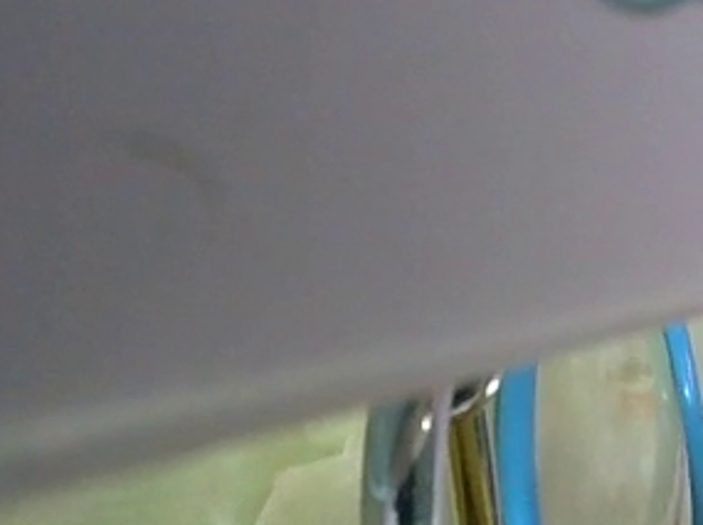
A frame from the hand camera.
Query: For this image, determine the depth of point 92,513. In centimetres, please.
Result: 12.2
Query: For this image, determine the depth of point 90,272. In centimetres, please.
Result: 3.6
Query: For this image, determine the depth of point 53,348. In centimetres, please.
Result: 3.5
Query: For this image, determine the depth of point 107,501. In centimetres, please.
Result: 12.4
